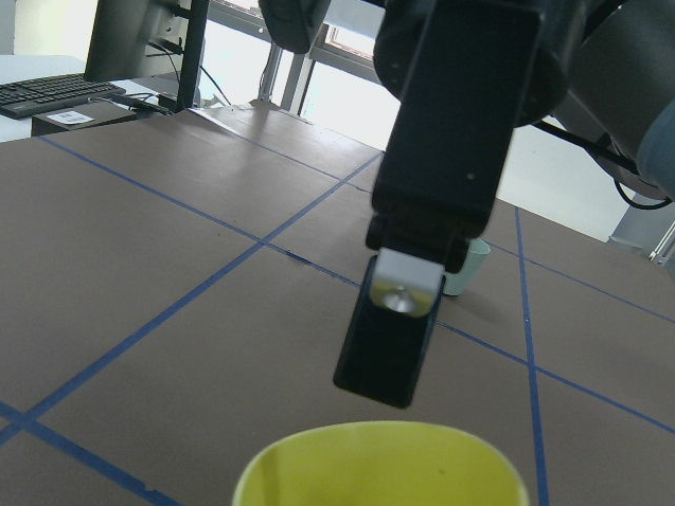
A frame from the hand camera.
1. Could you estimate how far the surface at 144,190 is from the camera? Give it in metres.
0.727
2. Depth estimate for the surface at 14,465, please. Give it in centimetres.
32.3
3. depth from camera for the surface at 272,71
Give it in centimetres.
140.8
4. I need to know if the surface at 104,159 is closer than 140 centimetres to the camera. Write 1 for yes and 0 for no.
1
